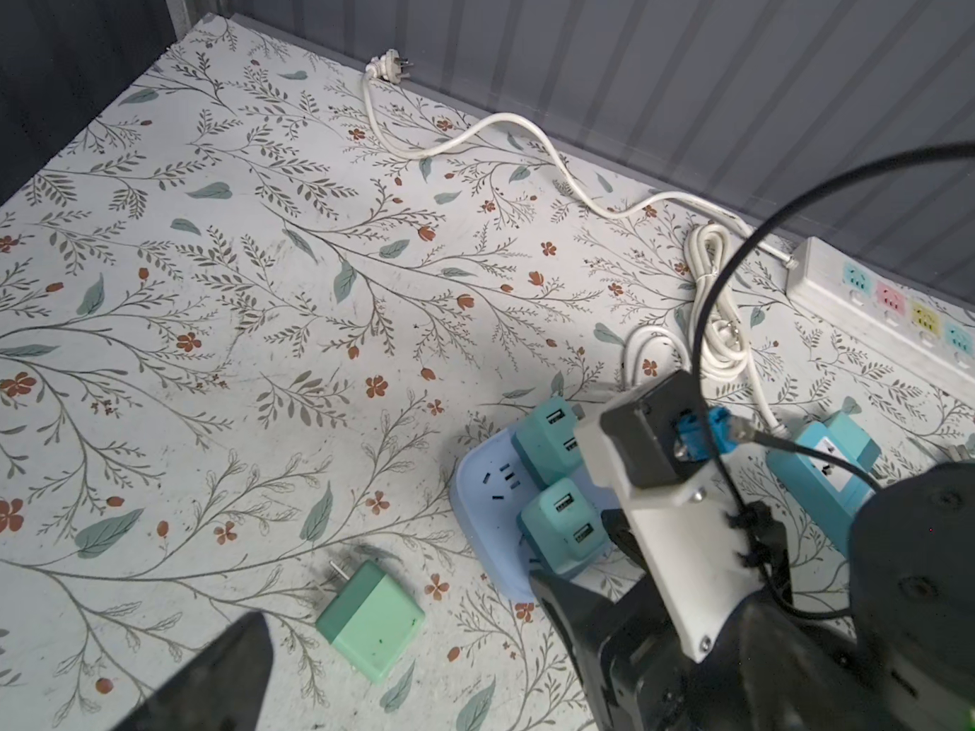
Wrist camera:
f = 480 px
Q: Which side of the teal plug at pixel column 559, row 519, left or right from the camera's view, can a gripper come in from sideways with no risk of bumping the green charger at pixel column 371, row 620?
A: right
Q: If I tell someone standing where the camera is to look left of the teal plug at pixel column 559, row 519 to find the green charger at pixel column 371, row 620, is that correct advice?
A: yes
